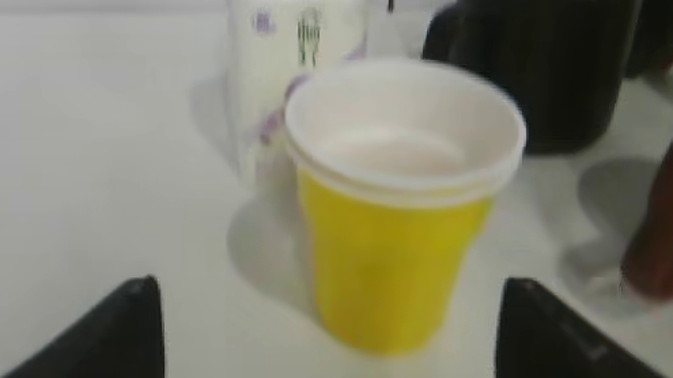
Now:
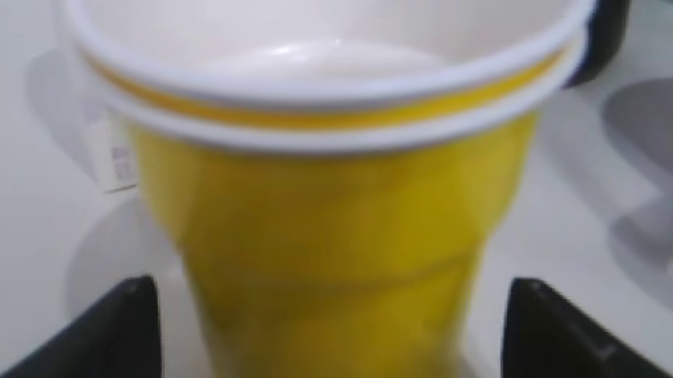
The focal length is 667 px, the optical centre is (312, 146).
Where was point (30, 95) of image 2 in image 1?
[196, 116]
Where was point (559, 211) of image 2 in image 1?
[530, 240]
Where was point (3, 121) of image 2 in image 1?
[181, 133]
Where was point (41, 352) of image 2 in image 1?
on the gripper
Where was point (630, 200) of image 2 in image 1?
[578, 239]
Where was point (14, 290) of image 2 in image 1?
[200, 242]
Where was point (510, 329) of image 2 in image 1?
on the gripper
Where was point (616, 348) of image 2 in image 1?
on the gripper
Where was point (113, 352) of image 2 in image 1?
on the gripper
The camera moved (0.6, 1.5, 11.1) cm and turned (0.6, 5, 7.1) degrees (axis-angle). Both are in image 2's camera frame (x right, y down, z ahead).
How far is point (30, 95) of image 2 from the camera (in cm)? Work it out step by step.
In image 1: (196, 116)
Lens distortion: small
With the camera's turn undone = (196, 116) rotated by (-0.6, -5, -7.1) degrees = (133, 141)
Parallax in x = 133 - 30 = 103 px
Pixels from centre = 133 - 312 = -179 px
Depth = (focal length * move right - pixels from centre * move ahead) / parallax = (667 * 0.6 - (-179) * 11.1) / 103 = (400.2 - (-1986.9)) / 103 = 2387.1 / 103 = 23.2 cm
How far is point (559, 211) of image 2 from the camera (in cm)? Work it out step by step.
In image 1: (530, 240)
Lens distortion: small
With the camera's turn undone = (530, 240) rotated by (-0.6, -5, -7.1) degrees = (478, 221)
Parallax in x = 478 - 559 = -81 px
Pixels from centre = 478 - 312 = 166 px
Depth = (focal length * move right - pixels from centre * move ahead) / parallax = (667 * 0.6 - 166 * 11.1) / (-81) = (400.2 - 1842.6) / (-81) = -1442.4 / (-81) = 17.8 cm
